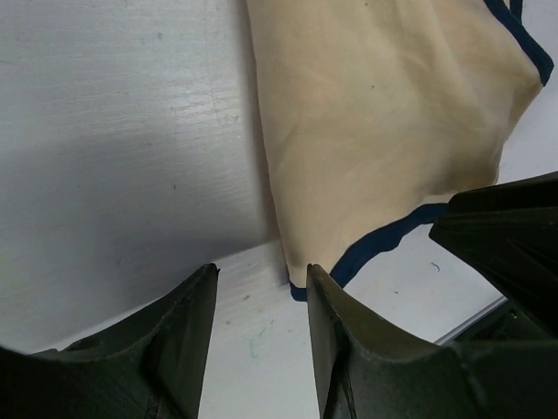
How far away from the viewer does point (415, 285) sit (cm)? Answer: 28 centimeters.
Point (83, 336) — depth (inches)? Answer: 5 inches.
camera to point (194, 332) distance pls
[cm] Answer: 10 centimeters.
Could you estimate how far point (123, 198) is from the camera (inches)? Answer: 5 inches.
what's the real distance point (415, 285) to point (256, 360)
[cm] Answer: 14 centimeters.
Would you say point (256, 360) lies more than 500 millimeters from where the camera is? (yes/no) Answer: No.
